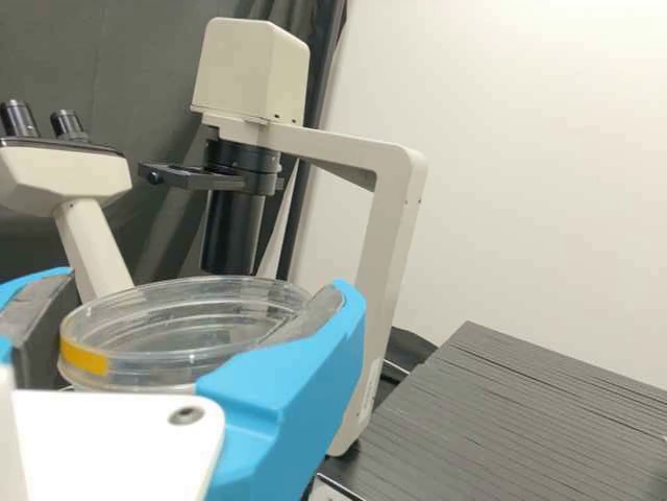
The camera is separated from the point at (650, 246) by 81.8 cm.
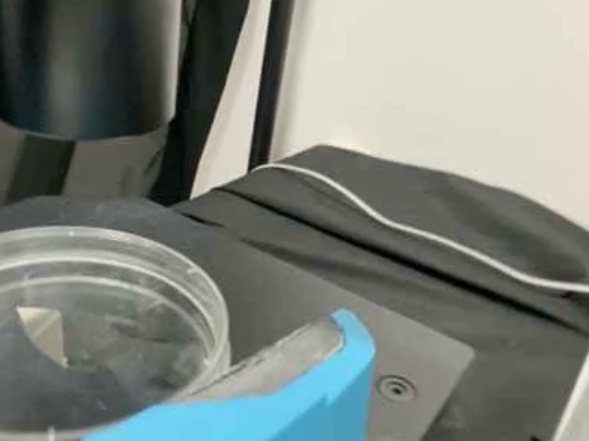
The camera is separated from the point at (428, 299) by 59.4 cm.
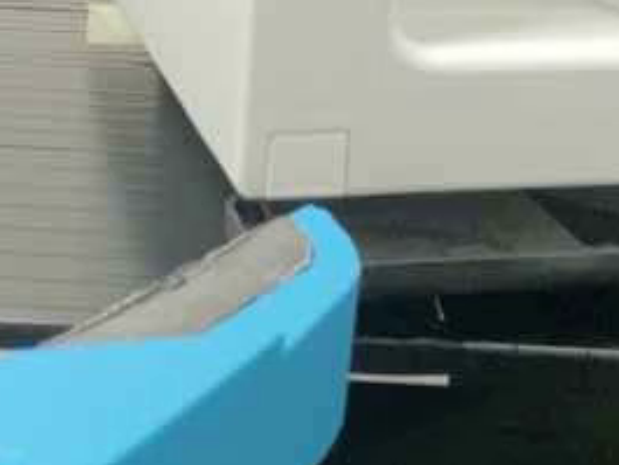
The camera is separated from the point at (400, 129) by 23.8 cm.
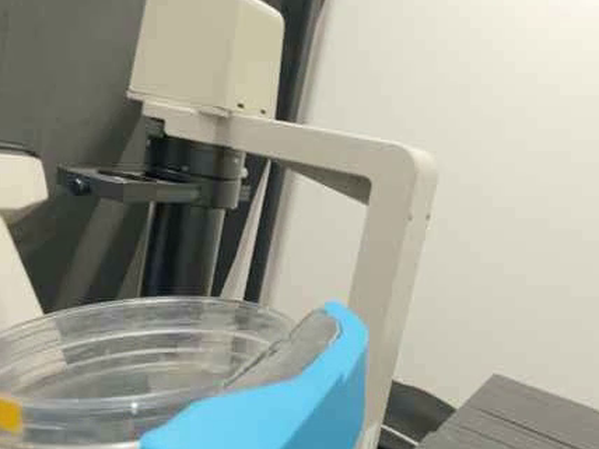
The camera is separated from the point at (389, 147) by 30.0 cm.
